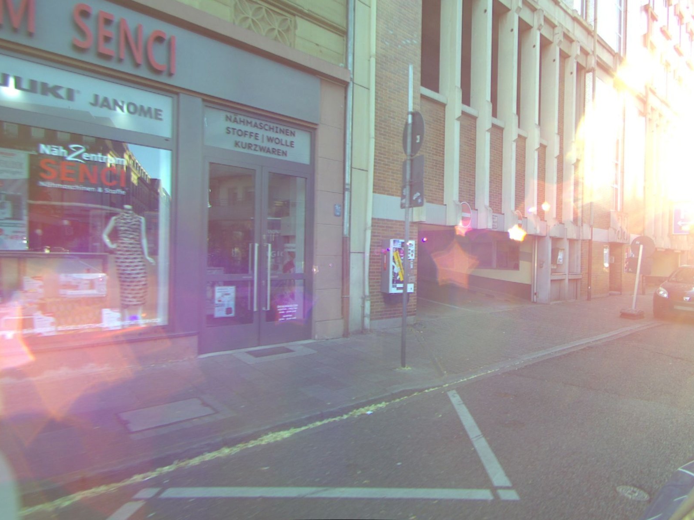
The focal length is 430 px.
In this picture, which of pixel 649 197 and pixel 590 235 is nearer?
pixel 590 235

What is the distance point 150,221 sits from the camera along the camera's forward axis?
6.95 m

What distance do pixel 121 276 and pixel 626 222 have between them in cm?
1815

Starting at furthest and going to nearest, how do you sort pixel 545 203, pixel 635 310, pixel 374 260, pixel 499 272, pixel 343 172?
pixel 499 272 > pixel 545 203 > pixel 635 310 > pixel 374 260 > pixel 343 172

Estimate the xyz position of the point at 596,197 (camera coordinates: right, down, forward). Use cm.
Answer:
(896, -215, 1545)

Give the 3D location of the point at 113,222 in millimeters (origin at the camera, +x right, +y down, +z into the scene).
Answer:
(-3225, -497, 5930)

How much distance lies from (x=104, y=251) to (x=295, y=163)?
3142 millimetres

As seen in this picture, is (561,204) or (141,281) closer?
(141,281)

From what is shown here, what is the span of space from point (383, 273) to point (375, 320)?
0.90 metres

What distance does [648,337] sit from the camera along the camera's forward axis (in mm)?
8639

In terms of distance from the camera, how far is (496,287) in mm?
14982

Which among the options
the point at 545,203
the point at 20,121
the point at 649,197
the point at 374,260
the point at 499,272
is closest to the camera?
the point at 20,121

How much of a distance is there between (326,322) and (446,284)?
8.74 meters

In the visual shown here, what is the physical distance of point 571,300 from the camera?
45.7 ft

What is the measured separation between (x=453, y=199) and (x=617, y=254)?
475 inches

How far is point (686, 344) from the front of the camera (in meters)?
7.91

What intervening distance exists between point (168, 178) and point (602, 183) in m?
15.7

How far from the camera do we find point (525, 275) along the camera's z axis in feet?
46.6

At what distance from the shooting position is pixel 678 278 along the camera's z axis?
1222cm

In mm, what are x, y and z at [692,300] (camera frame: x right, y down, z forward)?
(8940, 1001, 11197)

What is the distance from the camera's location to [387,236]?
858cm

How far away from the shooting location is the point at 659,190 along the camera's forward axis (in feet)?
69.7

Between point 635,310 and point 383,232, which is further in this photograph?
point 635,310
